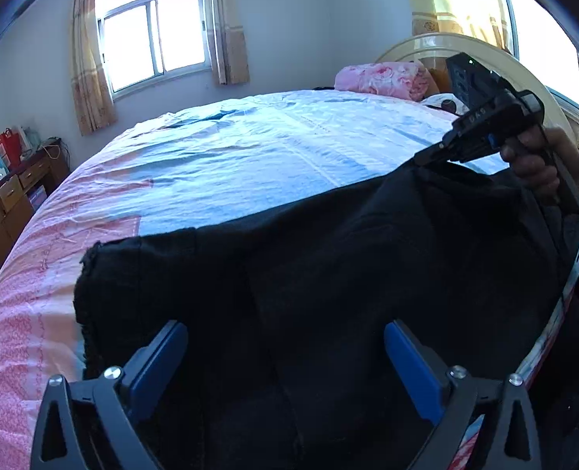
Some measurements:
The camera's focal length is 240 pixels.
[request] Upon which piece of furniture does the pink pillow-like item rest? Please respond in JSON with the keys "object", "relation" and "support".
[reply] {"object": "pink pillow-like item", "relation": "on", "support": "bed"}
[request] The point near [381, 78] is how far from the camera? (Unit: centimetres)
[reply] 108.6
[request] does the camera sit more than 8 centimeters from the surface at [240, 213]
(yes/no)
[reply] Yes
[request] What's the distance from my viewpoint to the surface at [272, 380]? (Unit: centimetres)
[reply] 8.0
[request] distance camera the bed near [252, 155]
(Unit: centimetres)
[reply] 33.6
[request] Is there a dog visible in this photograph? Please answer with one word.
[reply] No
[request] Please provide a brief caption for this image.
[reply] Grippers handling dark fabric in a bedroom
